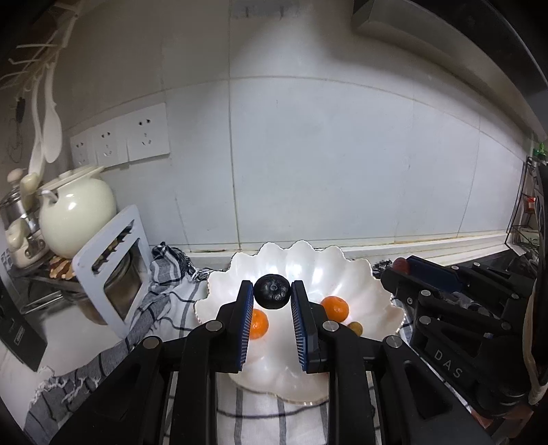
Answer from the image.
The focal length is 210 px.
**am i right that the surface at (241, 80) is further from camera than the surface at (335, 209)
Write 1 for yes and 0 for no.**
0

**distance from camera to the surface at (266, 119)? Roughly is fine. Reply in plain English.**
The surface at (266, 119) has a depth from the camera of 296 mm.

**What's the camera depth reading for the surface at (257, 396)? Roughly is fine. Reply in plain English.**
In camera coordinates, the surface at (257, 396) has a depth of 203 mm.

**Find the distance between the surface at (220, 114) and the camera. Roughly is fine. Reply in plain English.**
The depth at the surface at (220, 114) is 287 mm.

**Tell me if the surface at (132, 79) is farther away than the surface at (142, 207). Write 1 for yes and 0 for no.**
0

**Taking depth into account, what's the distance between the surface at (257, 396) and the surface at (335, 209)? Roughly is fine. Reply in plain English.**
distance from the surface at (257, 396) to the surface at (335, 209) is roughly 333 mm

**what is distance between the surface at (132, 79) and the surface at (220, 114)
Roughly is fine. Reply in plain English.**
The segment joining the surface at (132, 79) and the surface at (220, 114) has a length of 188 mm.

